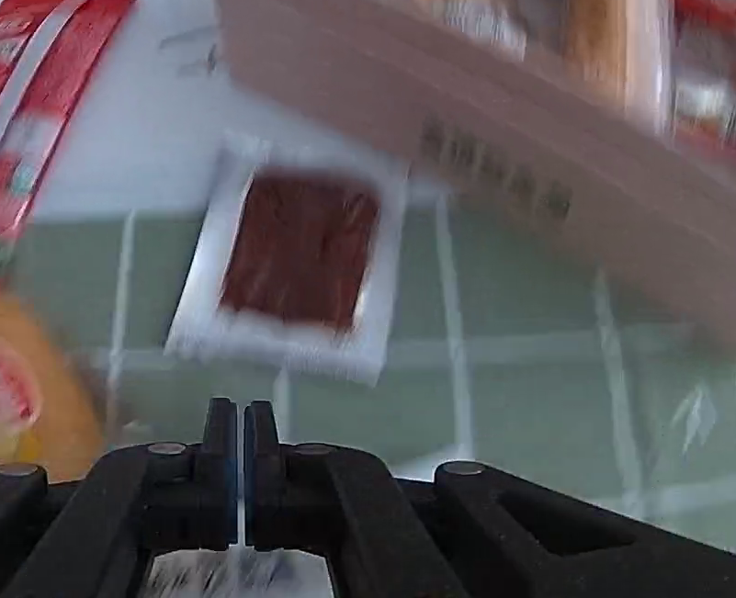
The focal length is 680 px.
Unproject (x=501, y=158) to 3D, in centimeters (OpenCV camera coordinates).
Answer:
(4.0, -4.0, 19.6)

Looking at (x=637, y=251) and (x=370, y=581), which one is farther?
(x=637, y=251)

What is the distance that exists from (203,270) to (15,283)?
0.204ft

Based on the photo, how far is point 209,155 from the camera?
22.2 cm

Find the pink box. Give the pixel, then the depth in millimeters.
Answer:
(526,152), 188 millimeters

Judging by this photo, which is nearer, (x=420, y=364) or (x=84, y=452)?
(x=84, y=452)

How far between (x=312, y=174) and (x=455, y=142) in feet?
0.160

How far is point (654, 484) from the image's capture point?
0.188 m

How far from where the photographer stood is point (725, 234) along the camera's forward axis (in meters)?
0.176

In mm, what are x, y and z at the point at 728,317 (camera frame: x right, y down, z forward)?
(117, 8, 200)

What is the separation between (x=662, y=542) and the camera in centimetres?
7.2

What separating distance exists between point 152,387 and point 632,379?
14.4 centimetres

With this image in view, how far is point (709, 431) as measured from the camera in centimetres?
19.6

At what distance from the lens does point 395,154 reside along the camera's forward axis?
0.730ft

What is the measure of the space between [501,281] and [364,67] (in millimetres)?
77

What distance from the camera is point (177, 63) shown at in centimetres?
23.7

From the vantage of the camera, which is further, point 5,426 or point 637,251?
point 637,251

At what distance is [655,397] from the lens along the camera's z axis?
19.9cm
